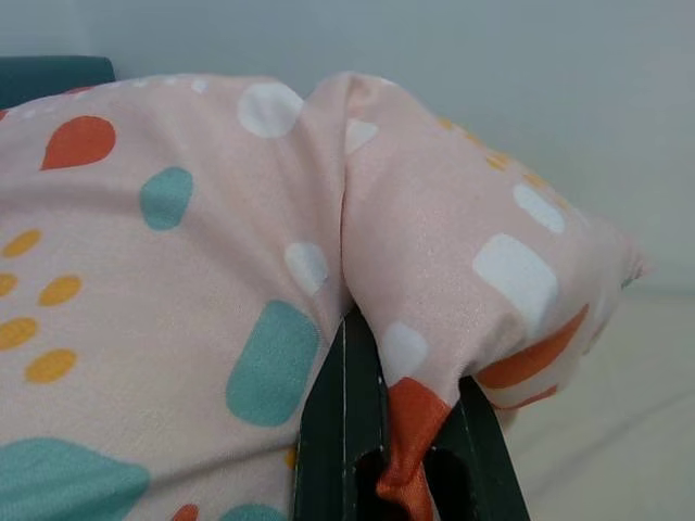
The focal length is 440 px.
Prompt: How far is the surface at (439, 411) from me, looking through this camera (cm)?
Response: approximately 6.7cm

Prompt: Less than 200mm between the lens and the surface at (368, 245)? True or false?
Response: true

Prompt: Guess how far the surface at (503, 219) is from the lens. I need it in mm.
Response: approximately 96mm

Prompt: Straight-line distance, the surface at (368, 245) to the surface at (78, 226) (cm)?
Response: approximately 6.4cm

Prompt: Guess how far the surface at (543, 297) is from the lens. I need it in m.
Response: approximately 0.082m

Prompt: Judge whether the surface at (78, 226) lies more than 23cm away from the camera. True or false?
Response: false

